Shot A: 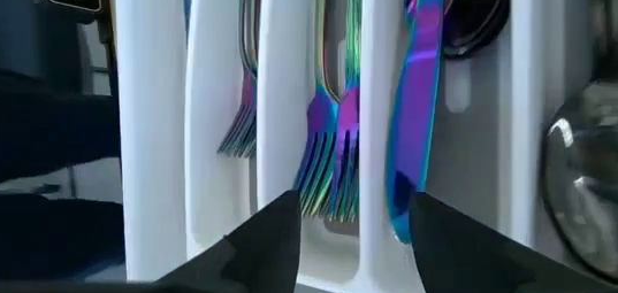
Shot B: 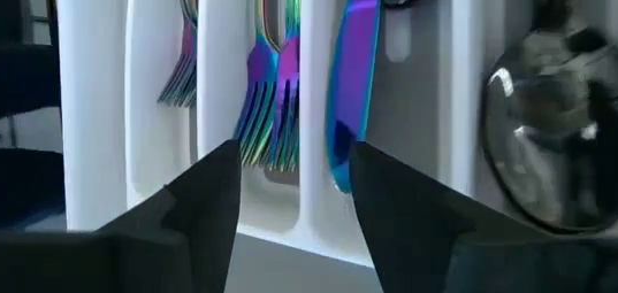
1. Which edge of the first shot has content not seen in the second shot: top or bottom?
top
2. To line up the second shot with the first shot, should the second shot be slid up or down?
down
